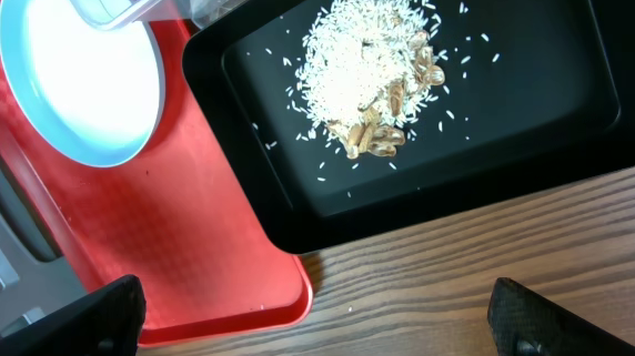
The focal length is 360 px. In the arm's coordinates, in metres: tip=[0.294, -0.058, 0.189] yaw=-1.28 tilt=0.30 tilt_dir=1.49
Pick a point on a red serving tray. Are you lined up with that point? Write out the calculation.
Red serving tray: at (150, 219)
Where the gripper would land: (389, 130)
Error right in the image ≈ -0.247 m
Error up in the image ≈ -0.118 m
Image right, in the arm's axes = (cos(yaw), sin(yaw)) = (cos(-1.28), sin(-1.28)) = (0.287, -0.958)
Image up, in the arm's axes = (-sin(yaw), cos(yaw)) = (0.958, 0.287)
Move = error right * image right + error up * image up = -0.247 * (0.287, -0.958) + (-0.118) * (0.958, 0.287) = (-0.184, 0.203) m
Goal = tip + move = (0.294, -0.058) + (-0.184, 0.203) = (0.110, 0.145) m
Length of the move = sqrt((-0.184)^2 + 0.203^2) = 0.274 m
Lined up (within 0.02 m)? 0.274 >= 0.02, so no
